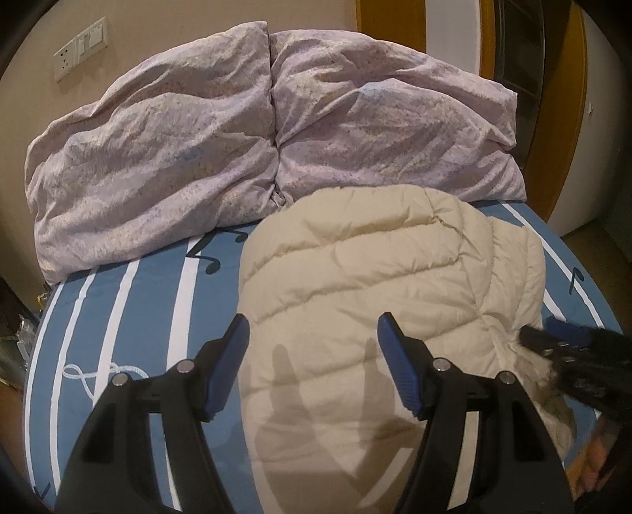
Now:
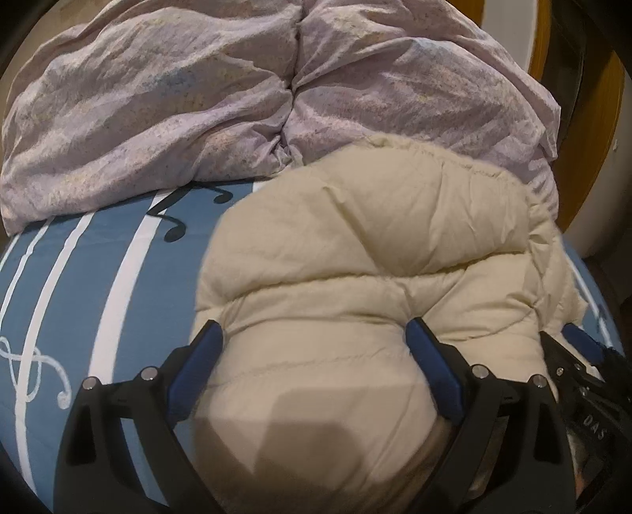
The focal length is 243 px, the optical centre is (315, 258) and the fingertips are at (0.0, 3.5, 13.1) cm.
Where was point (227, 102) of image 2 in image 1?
[231, 167]
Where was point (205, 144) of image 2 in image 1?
[221, 201]
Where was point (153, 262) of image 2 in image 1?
[202, 290]
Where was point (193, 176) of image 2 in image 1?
[216, 224]
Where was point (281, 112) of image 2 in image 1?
[271, 166]
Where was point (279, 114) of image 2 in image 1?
[270, 167]
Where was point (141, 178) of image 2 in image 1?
[176, 230]
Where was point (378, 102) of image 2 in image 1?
[340, 148]
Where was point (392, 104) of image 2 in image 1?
[351, 147]
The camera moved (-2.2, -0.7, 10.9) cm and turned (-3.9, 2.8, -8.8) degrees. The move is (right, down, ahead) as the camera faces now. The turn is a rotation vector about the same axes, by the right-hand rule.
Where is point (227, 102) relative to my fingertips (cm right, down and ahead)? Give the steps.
In image 1: (231, 167)
Lens distortion: too large to triangulate
Depth ≈ 22.7 cm
Right of the camera ≈ -10.2 cm
Down from the camera ≈ -18.0 cm
Offset = (right, down, depth) - fingertips = (-10.2, -18.0, 22.7) - (0.0, 3.5, 13.1) = (-10.2, -21.5, 9.6) cm
Between the fingers? no
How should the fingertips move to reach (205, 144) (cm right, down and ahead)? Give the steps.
In image 1: (221, 201)
Lens distortion: too large to triangulate
Depth ≈ 23.2 cm
Right of the camera ≈ -12.3 cm
Down from the camera ≈ -12.7 cm
Offset = (right, down, depth) - fingertips = (-12.3, -12.7, 23.2) - (0.0, 3.5, 13.1) = (-12.3, -16.2, 10.1) cm
Between the fingers? no
